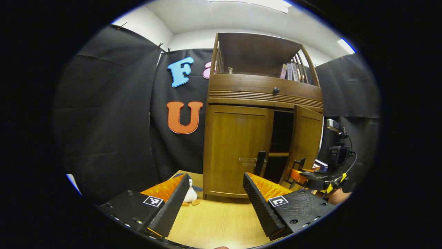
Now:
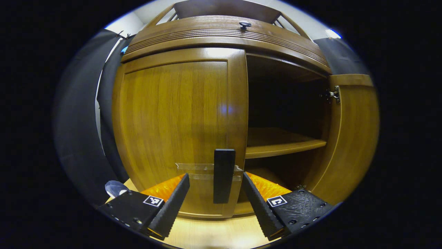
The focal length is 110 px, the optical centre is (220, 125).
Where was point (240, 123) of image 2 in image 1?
[268, 142]
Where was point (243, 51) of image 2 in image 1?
[273, 110]
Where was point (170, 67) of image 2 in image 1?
[242, 116]
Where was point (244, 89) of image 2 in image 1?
[271, 129]
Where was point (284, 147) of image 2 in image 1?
[286, 154]
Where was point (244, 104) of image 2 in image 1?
[270, 135]
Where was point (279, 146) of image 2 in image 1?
[284, 153]
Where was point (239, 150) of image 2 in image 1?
[266, 153]
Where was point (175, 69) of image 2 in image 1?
[245, 118]
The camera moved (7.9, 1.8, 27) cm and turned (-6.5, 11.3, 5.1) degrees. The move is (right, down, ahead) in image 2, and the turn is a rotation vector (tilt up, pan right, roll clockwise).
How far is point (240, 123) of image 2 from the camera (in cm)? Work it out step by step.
Same point in image 1: (268, 142)
Lens distortion: small
Corrected for the turn = (268, 142) rotated by (6.5, -11.3, -5.1) degrees = (244, 126)
Disparity in x = 244 - 240 = 4 px, too small to triangulate
Depth by eye: about 17.6 cm
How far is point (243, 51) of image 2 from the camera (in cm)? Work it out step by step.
Same point in image 1: (273, 110)
Lens distortion: too large to triangulate
Depth by eye: about 14.9 cm
